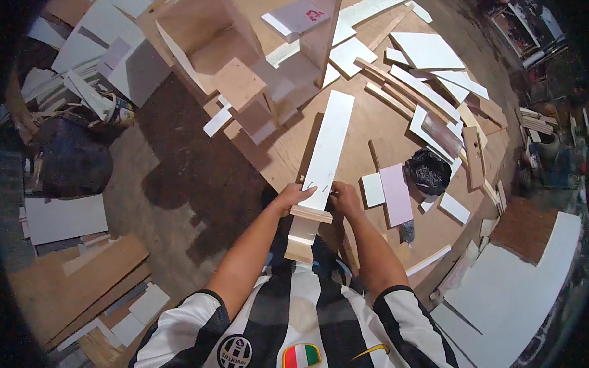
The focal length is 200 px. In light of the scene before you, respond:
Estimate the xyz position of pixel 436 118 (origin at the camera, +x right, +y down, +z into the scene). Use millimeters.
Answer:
(588, -269, 638)

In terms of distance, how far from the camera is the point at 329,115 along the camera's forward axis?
60.1 centimetres

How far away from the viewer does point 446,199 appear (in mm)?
646

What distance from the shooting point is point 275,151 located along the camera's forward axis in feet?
2.346

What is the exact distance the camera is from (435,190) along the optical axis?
2.127 ft

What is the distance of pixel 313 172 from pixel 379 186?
261 millimetres

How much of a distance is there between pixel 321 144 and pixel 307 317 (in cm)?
47.7

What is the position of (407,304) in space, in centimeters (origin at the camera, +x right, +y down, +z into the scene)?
(20.8, 22.6, 27.5)

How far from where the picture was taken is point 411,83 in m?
0.641

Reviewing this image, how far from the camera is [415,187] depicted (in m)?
0.663

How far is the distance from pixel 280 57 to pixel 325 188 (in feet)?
1.694

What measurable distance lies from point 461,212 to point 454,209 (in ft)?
0.211

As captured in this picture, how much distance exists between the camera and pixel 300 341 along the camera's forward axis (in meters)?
0.240

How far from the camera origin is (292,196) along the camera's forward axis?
1.904 feet

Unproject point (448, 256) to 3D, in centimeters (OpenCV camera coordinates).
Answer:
(149.1, 71.2, 140.9)

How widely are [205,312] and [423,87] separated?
39.17 inches

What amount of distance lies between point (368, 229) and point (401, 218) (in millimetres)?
274

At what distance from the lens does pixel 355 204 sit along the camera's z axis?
575 mm
